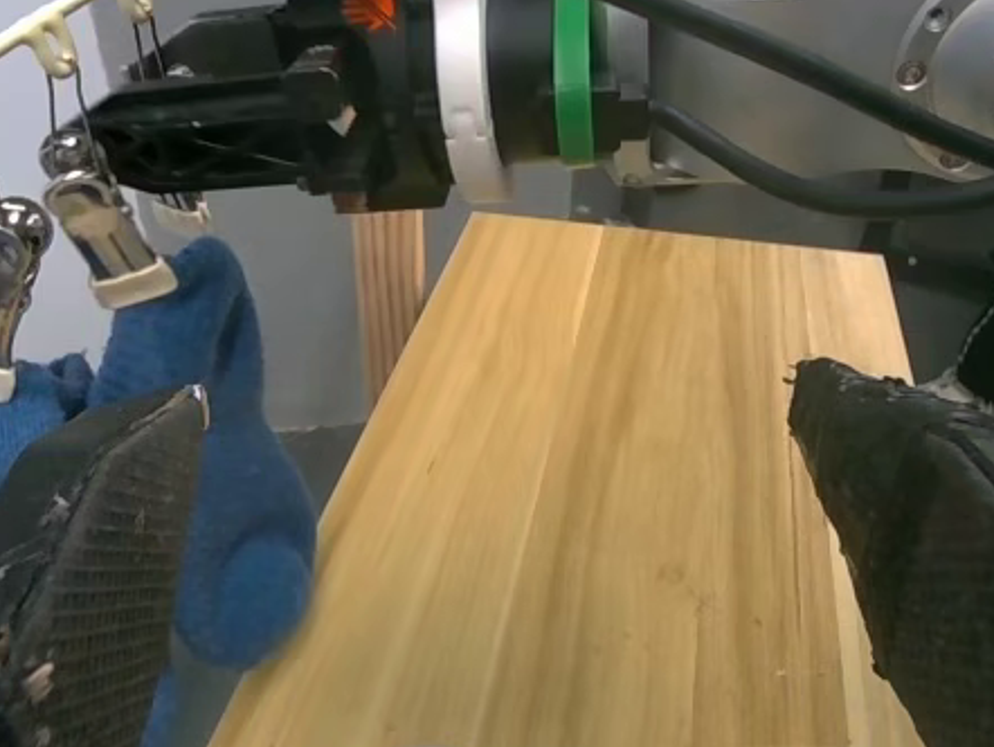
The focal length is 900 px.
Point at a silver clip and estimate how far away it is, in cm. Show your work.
Location: (129, 273)
Edge pixels: (50, 138), (143, 300)
Size in the image = sqrt((143 - 50)^2 + (300 - 138)^2) = 187 px
Actual size ≈ 4.6 cm
Distance = focal length * actual size / size in the image = 900 * 4.6 / 187 = 22.1 cm
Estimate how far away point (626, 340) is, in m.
0.519
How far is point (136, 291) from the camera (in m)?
0.233
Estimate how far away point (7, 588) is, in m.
0.064
